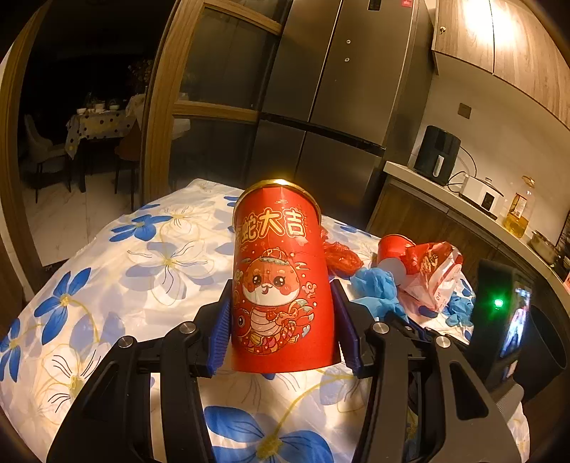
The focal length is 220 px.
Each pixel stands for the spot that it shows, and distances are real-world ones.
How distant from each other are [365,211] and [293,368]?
3.145ft

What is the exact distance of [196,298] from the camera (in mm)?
207

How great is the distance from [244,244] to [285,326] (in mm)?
41

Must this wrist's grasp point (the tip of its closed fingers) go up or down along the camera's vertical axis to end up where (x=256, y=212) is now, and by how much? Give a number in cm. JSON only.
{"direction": "up", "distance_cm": 4.4}

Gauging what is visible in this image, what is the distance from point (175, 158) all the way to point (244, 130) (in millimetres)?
454

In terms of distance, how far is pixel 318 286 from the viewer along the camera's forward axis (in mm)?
90

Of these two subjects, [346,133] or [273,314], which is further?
[346,133]

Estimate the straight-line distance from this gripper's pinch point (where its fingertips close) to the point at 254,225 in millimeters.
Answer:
51

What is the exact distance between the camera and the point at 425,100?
3.202 feet

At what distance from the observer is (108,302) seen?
0.157 metres

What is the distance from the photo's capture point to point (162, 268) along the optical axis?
22.5 centimetres

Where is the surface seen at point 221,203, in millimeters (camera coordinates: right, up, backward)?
(-121, 59, -417)

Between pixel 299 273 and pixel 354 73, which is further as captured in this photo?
pixel 354 73

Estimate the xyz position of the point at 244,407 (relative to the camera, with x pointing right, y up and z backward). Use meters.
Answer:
(-0.029, -0.132, -0.125)

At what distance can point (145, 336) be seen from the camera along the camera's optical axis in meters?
0.147

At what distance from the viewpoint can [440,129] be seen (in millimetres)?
876

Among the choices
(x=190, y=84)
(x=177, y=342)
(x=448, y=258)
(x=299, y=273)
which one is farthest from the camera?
(x=190, y=84)

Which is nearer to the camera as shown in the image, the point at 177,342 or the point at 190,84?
the point at 177,342

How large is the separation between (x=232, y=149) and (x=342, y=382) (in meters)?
1.318

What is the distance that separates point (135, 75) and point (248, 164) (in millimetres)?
1817

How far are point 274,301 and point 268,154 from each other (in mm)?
1142

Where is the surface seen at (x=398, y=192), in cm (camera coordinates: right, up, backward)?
(50.4, 17.8, -86.4)

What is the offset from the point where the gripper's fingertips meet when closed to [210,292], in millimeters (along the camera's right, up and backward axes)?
(-77, -28, -89)

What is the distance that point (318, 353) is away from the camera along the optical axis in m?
0.076

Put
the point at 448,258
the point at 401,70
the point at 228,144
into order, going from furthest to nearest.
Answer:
the point at 228,144 > the point at 401,70 > the point at 448,258

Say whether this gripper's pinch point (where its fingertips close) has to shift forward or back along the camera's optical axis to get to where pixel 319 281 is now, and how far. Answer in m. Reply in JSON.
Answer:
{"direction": "back", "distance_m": 0.039}

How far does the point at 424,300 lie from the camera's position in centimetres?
24.3
